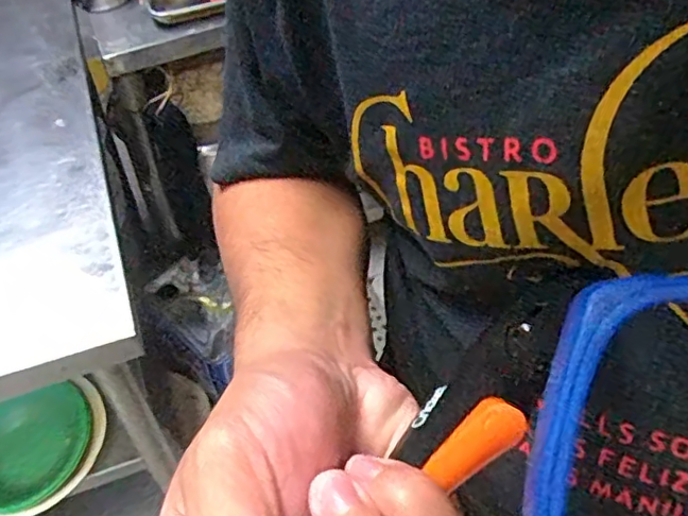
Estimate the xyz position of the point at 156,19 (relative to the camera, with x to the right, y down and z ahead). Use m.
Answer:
(-0.290, -0.368, 0.900)

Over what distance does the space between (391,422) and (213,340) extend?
965 millimetres

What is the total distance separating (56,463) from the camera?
0.79 m

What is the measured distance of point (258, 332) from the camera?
0.23 meters

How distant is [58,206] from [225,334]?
0.54m

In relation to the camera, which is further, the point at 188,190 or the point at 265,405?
the point at 188,190

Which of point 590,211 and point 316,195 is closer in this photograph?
point 590,211

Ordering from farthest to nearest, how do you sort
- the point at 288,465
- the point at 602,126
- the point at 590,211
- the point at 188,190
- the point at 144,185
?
the point at 188,190
the point at 144,185
the point at 590,211
the point at 602,126
the point at 288,465

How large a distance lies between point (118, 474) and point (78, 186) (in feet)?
1.35

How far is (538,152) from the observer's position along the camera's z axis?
21.6cm

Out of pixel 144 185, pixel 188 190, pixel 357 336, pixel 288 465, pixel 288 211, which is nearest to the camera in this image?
pixel 288 465

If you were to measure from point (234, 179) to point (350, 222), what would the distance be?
0.248 ft

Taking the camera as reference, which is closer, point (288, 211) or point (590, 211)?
point (590, 211)

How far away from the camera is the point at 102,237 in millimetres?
611

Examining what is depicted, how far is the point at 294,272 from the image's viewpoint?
271 mm

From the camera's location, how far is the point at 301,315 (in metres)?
0.24

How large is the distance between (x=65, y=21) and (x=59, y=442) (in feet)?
2.03

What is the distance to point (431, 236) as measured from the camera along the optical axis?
0.887 feet

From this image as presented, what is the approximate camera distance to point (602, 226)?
0.22 meters

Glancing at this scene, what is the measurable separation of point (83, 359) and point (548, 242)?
424mm

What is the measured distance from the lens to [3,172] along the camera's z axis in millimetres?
675

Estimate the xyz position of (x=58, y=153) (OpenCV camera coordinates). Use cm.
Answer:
(-34.3, -12.5, 69.7)

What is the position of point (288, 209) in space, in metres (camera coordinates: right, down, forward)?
(-0.031, -0.026, 0.325)
